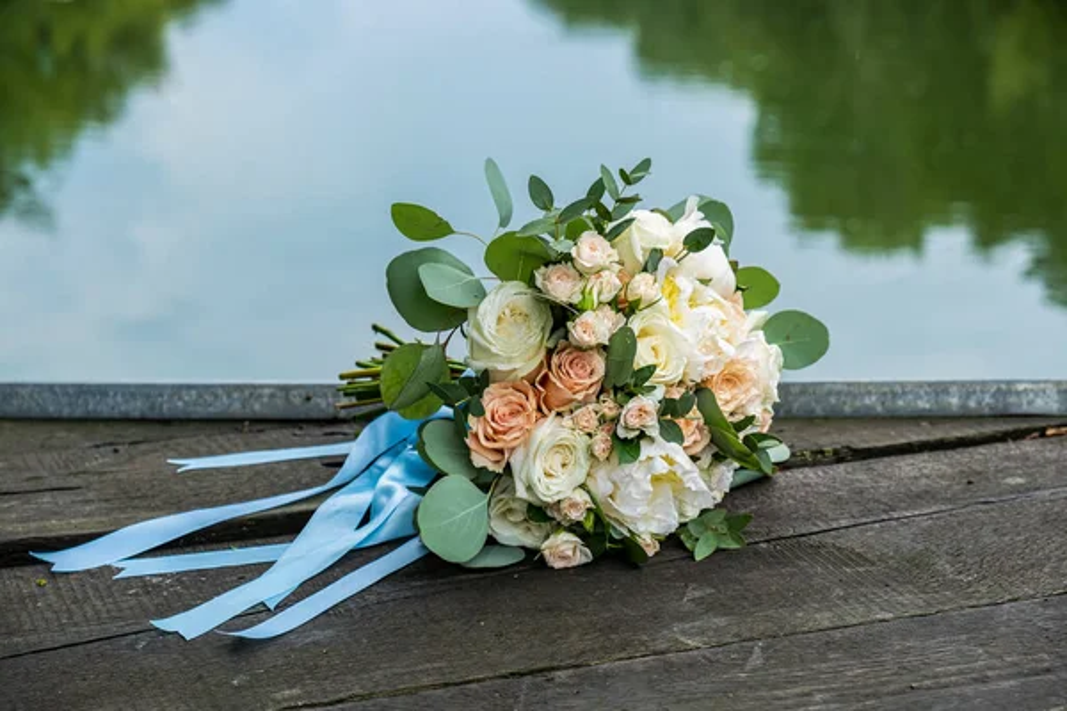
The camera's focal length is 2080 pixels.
The wedding bouquet near (x=527, y=406) width, in metres? Answer in JSON.
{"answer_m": 0.27}
Please tell me how long the peach rose near (x=502, y=423) is. (Unit: metres) Answer in JSON.
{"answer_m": 0.07}
If you measured the wedding bouquet near (x=527, y=406) with a tape, what would you get along its longest side, in metres? Answer in JSON.
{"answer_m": 0.54}
How much jaw opening does the green leaf near (x=454, y=519) require, in metres? Answer in JSON.
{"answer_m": 0.05}
